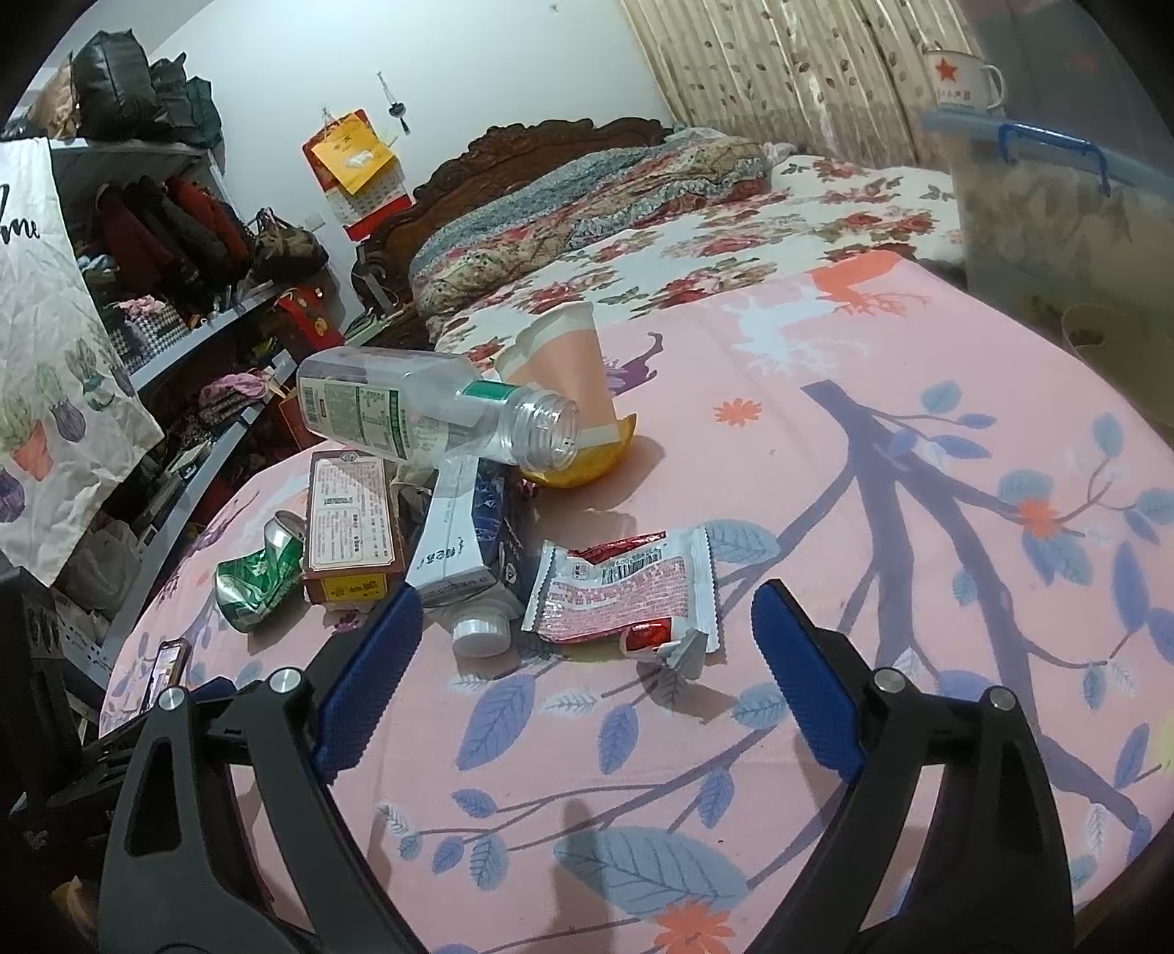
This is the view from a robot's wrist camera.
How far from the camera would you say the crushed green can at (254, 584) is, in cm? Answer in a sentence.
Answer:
From the lens, the crushed green can at (254, 584) is about 29.1 cm away.
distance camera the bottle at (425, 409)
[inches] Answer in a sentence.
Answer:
The bottle at (425, 409) lies at roughly 8.8 in from the camera.
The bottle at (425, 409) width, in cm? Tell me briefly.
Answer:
For the bottle at (425, 409), the width is 6.4 cm.
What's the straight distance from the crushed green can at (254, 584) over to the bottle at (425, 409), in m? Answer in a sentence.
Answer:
A straight line from the crushed green can at (254, 584) to the bottle at (425, 409) would be 0.238 m long.
